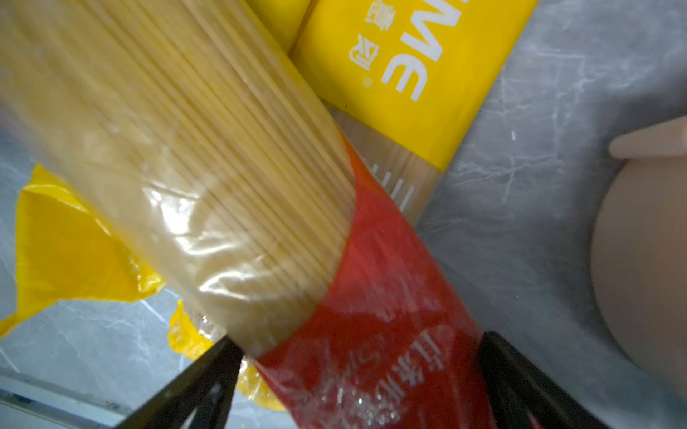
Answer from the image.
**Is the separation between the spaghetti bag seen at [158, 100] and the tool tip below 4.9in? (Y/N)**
Y

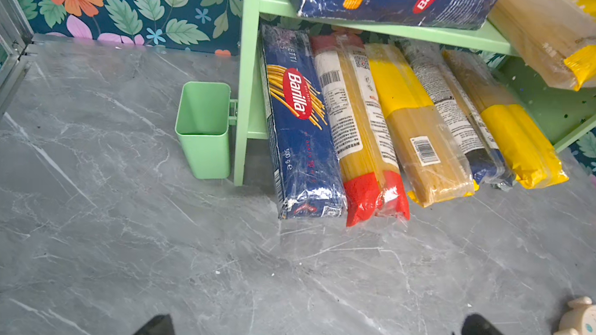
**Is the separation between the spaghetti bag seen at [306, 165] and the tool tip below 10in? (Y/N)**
Y

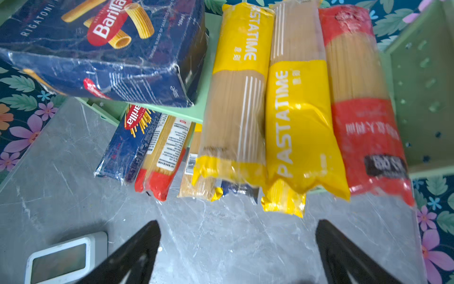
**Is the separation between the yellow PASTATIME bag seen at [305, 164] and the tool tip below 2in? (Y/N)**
N

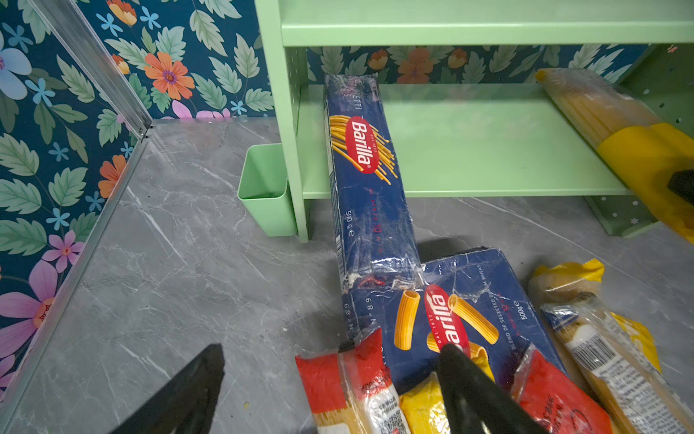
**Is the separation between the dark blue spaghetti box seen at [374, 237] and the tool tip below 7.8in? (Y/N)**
Y

